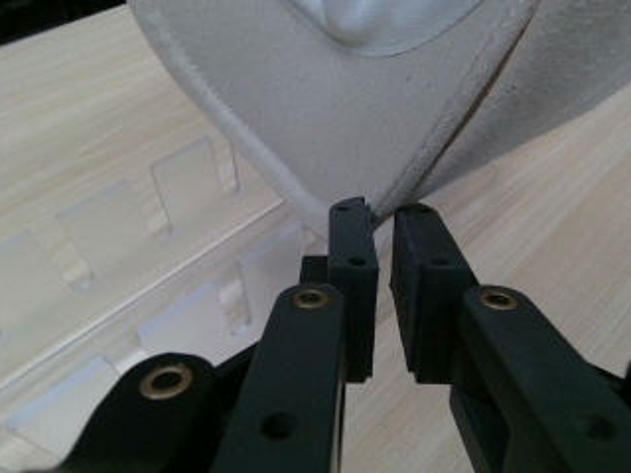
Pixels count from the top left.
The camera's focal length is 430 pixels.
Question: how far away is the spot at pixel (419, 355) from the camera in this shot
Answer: 86 mm

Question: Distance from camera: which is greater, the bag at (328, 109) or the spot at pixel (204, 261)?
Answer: the spot at pixel (204, 261)

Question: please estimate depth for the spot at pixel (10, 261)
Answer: 164 mm

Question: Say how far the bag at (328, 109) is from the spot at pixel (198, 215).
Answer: 85 mm

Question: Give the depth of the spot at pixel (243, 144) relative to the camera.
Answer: 179 mm

